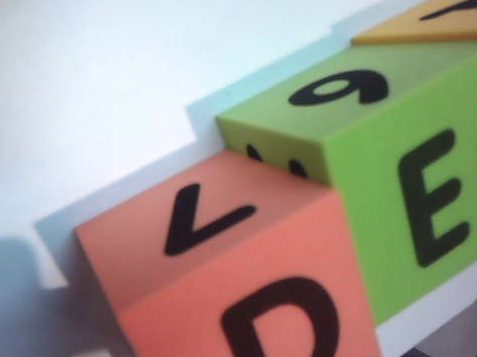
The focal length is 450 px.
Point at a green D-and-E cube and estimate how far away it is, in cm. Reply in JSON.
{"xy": [385, 122], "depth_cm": 9.3}
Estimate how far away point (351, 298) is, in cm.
9.6
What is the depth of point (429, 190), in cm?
10.1
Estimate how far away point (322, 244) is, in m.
0.09
